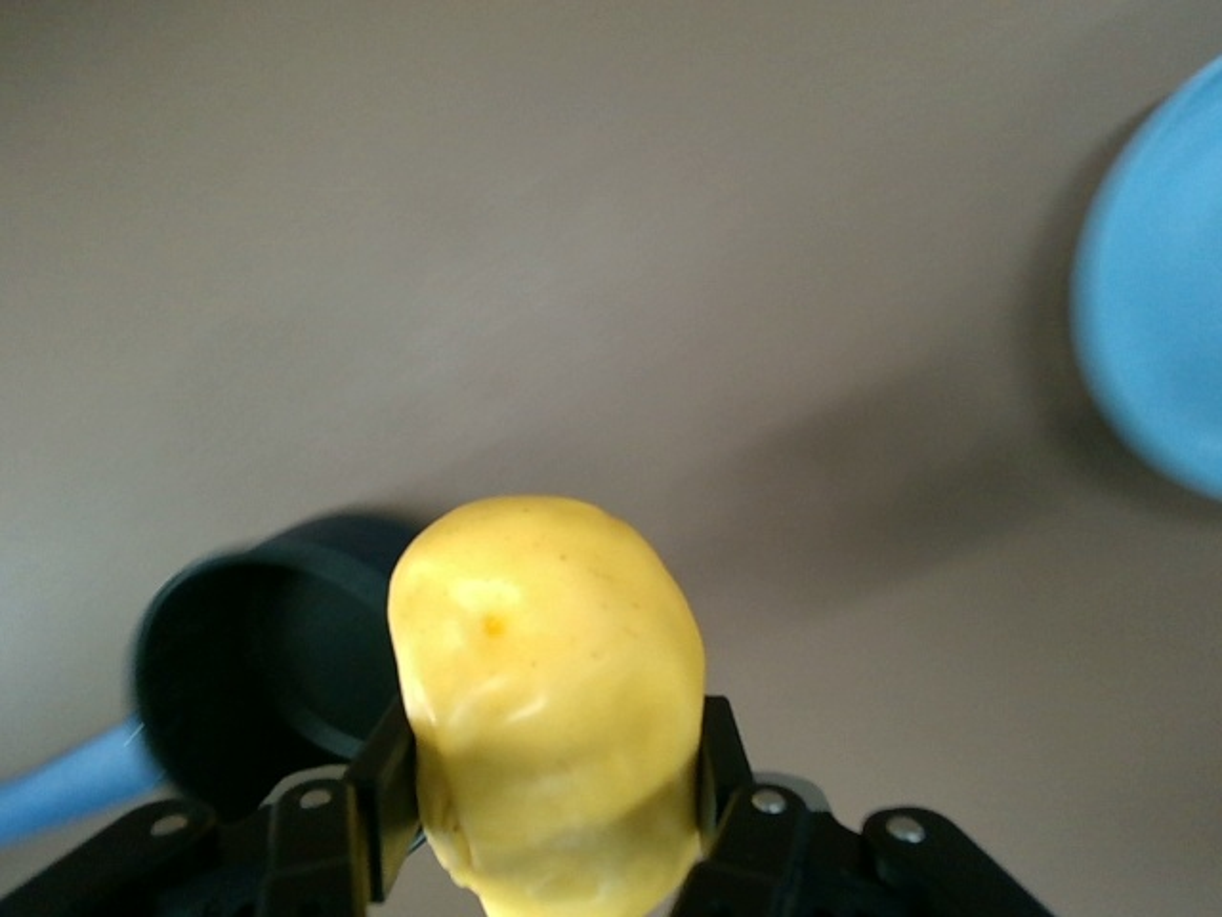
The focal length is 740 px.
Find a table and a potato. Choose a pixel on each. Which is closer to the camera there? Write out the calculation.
Table: at (575, 251), depth ≈ 36.1 cm
Potato: at (548, 705), depth ≈ 12.2 cm
Depths: 12.2 < 36.1
Closer to the camera: potato
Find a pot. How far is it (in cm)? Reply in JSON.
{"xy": [270, 673], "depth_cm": 42.1}
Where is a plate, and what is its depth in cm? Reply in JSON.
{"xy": [1150, 342], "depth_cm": 31.4}
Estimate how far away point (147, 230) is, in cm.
39.7
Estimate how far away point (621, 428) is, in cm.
37.5
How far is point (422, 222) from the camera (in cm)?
37.1
